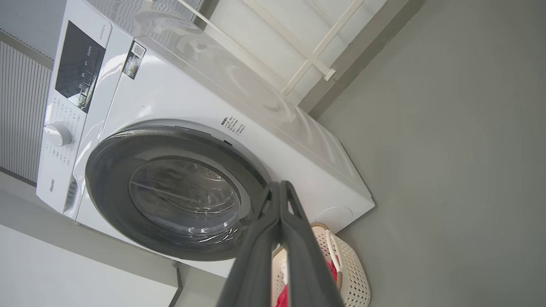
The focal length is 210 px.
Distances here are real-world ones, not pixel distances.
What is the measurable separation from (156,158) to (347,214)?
52.4 centimetres

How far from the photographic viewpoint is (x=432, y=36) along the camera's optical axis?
775mm

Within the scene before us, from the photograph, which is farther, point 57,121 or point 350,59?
point 350,59

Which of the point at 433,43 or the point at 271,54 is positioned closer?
the point at 433,43

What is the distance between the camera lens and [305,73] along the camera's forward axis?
1.30 meters

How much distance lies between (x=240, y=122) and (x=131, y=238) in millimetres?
488

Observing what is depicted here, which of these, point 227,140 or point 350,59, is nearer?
point 227,140

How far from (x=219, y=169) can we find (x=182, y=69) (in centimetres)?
21.2

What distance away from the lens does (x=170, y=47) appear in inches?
16.52

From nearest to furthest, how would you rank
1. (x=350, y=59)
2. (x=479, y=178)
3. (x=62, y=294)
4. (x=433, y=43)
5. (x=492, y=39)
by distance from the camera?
(x=479, y=178)
(x=492, y=39)
(x=433, y=43)
(x=350, y=59)
(x=62, y=294)

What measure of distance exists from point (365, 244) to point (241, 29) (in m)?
1.27

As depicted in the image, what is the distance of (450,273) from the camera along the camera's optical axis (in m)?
0.39

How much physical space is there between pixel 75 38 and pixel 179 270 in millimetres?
2121

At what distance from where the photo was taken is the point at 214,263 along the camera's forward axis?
74.2 centimetres

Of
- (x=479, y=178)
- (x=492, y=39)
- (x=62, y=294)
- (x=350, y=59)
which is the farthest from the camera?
(x=62, y=294)

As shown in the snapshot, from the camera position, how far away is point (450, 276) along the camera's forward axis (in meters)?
0.39

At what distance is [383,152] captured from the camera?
70.0 cm

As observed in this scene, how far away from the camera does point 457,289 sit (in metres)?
0.37

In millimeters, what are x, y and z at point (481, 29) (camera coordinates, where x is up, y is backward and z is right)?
(441, -600, 650)

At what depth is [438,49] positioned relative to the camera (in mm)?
717

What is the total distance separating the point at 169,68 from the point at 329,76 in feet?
3.46

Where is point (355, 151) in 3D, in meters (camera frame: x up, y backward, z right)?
(0.080, -0.818, 0.329)

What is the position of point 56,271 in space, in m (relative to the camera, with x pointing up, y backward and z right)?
(-0.760, -1.511, -1.630)
